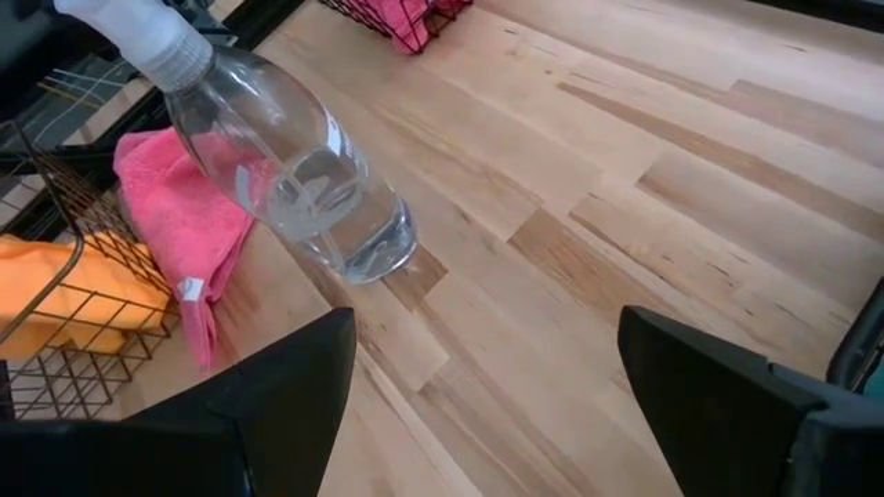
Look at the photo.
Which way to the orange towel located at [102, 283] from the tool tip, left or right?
left
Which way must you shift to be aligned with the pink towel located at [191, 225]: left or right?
left
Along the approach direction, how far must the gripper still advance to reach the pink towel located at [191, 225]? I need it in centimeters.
33.1 cm
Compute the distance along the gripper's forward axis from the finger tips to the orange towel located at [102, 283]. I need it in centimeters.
22.8 cm
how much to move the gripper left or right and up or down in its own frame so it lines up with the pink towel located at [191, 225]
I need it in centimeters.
27.0 cm left / 7.8 cm down
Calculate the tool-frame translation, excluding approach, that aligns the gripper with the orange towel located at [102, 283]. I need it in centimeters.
29.0 cm left / 9.5 cm down
